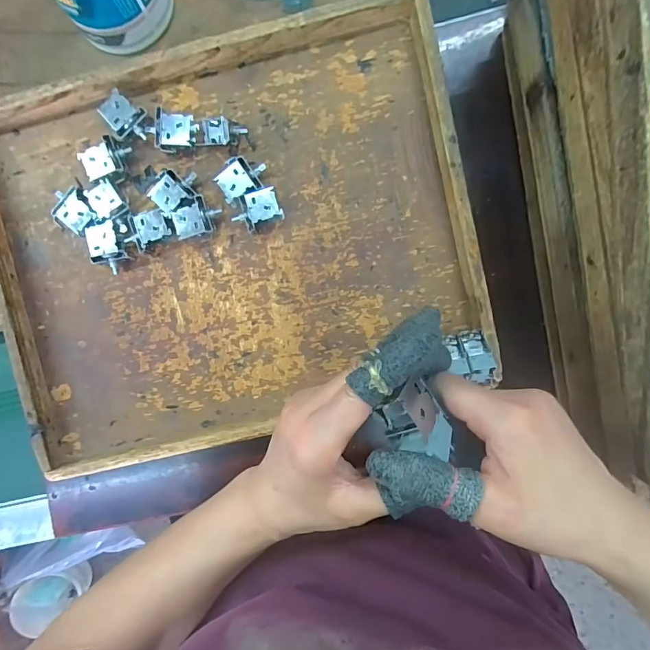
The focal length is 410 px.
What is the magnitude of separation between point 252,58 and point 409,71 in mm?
159

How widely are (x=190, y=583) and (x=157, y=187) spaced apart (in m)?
0.360

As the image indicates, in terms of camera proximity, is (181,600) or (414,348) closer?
(414,348)

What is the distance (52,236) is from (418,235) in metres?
0.399

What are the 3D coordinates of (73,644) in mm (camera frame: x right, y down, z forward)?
(-162, 205, 244)

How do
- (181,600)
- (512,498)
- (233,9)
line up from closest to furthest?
(512,498), (181,600), (233,9)

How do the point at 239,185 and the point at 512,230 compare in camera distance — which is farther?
the point at 512,230

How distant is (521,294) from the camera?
0.497m

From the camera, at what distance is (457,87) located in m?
0.480

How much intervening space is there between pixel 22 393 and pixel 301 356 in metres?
0.296

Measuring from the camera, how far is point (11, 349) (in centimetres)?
40.9

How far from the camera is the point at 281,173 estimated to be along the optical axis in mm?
435

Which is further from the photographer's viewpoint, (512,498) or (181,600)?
(181,600)

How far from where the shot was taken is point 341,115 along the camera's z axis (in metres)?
0.429

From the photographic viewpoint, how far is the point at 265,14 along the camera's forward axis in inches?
17.84

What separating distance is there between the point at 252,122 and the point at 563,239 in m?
0.326

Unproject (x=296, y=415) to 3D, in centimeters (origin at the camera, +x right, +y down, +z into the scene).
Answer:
(-1.7, 5.2, 23.2)

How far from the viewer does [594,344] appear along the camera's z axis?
1.200 feet

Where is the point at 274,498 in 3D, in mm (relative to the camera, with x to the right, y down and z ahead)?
(-32, 109, 248)

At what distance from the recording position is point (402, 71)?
0.425 meters

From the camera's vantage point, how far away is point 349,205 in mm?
437

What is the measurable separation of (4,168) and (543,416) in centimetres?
55.0

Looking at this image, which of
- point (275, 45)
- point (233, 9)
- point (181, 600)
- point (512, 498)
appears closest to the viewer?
point (512, 498)
